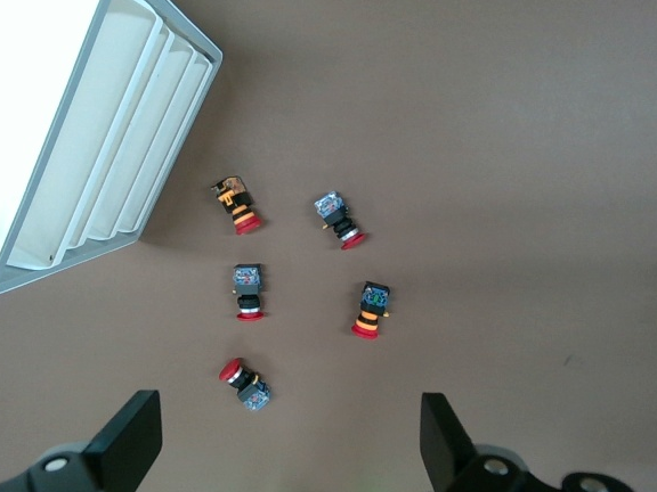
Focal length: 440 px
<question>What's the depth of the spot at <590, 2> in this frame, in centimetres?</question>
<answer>approx. 57 cm</answer>
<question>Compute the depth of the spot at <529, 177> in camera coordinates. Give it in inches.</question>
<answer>approx. 24 in</answer>
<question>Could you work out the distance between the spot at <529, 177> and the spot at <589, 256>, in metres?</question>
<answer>approx. 0.14 m</answer>
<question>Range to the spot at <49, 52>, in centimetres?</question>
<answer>approx. 31 cm</answer>
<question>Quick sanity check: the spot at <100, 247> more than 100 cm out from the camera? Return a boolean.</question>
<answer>false</answer>
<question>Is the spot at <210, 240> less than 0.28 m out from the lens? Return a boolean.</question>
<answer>false</answer>
